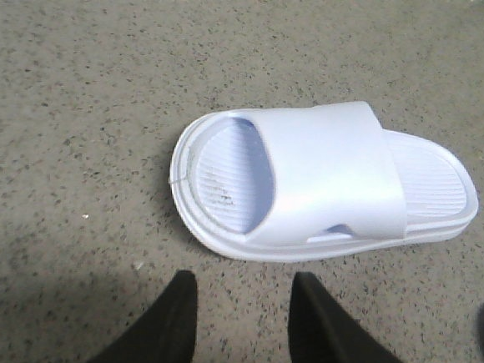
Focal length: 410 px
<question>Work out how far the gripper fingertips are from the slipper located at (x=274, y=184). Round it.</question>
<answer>About 0.11 meters.</answer>
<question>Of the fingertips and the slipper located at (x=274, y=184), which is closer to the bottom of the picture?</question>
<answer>The fingertips.</answer>
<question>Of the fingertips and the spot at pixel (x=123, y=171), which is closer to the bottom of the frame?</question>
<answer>The fingertips.</answer>
